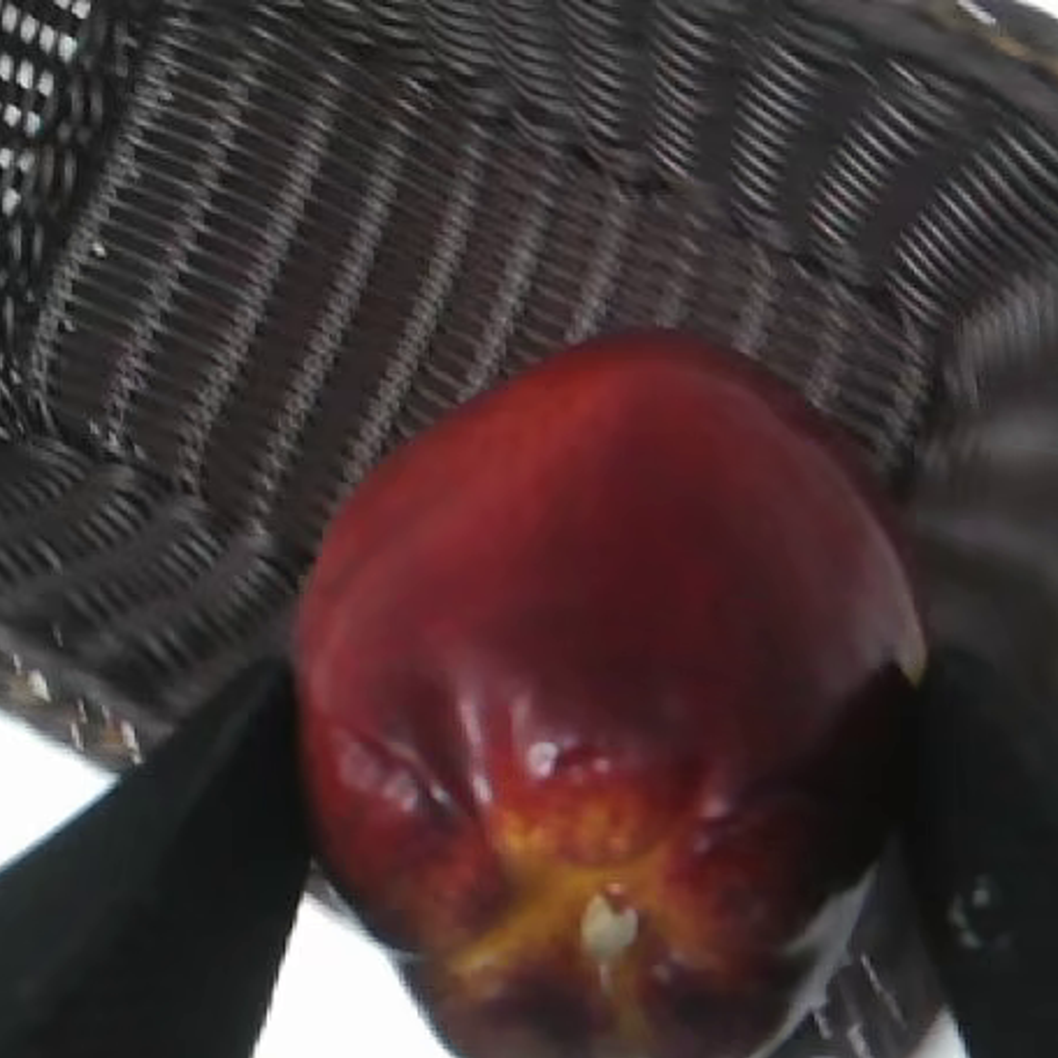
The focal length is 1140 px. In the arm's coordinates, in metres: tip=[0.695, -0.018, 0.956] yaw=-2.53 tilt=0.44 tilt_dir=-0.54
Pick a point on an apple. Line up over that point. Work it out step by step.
Apple: at (611, 643)
Where the gripper would land: (613, 753)
Offset right in the image ≈ 0.004 m
Offset up in the image ≈ 0.016 m
Image right, in the arm's axes = (cos(yaw), sin(yaw)) = (cos(-2.53), sin(-2.53)) = (-0.819, -0.574)
Image up, in the arm's axes = (-sin(yaw), cos(yaw)) = (0.574, -0.819)
Move = offset right × image right + offset up × image up = 0.004 × (-0.819, -0.574) + 0.016 × (0.574, -0.819) = (0.006, -0.015) m
New position = tip + move = (0.695, -0.018) + (0.006, -0.015) = (0.701, -0.033) m
Length of the move = √(0.006² + (-0.015)²) = 0.016 m
Already lined up (within 0.02 m)? 0.016 < 0.02, so yes
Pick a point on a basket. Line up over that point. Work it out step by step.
Basket: at (209, 244)
Where the gripper would land: (613, 753)
Offset right in the image ≈ -0.142 m
Offset up in the image ≈ 0.096 m
Image right, in the arm's axes = (cos(yaw), sin(yaw)) = (cos(-2.53), sin(-2.53)) = (-0.819, -0.574)
Image up, in the arm's axes = (-sin(yaw), cos(yaw)) = (0.574, -0.819)
Move = offset right × image right + offset up × image up = -0.142 × (-0.819, -0.574) + 0.096 × (0.574, -0.819) = (0.171, 0.003) m
New position = tip + move = (0.695, -0.018) + (0.171, 0.003) = (0.866, -0.015) m
Length of the move = √(0.171² + 0.003²) = 0.171 m
Already lined up (within 0.02 m)? 0.171 ≥ 0.02, so no
